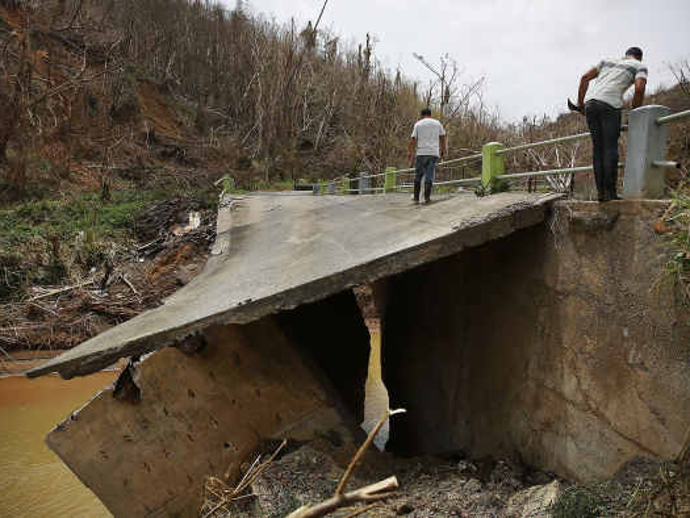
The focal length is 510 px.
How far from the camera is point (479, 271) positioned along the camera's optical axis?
5.27m

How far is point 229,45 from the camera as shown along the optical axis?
102 feet

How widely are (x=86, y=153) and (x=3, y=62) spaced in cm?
517

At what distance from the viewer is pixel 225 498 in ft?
9.82

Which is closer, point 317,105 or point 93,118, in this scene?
point 93,118

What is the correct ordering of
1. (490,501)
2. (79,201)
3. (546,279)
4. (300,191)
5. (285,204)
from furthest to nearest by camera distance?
(300,191) > (79,201) > (285,204) > (546,279) > (490,501)

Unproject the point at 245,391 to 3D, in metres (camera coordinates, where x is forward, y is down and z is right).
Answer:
(4.50, 1.16, -0.88)

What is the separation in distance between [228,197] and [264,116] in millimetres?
10333

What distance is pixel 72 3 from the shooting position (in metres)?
24.3

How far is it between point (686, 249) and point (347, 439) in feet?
10.0

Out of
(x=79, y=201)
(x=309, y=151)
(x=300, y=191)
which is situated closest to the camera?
(x=79, y=201)

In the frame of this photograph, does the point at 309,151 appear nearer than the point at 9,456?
No

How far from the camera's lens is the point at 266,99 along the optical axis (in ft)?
87.1

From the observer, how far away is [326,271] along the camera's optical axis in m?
3.89

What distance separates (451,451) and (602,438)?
2300 millimetres

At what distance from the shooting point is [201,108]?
2721 centimetres

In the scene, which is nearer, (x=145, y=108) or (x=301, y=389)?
(x=301, y=389)

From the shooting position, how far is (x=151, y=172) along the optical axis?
805 inches

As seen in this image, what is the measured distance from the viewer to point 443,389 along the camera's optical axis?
6.05 metres

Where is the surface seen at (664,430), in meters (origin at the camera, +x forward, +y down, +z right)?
(2.89, 0.96, 1.79)

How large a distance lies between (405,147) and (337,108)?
986cm

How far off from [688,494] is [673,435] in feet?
1.68

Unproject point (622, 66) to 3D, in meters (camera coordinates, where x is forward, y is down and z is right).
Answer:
(3.92, -1.46, 2.11)
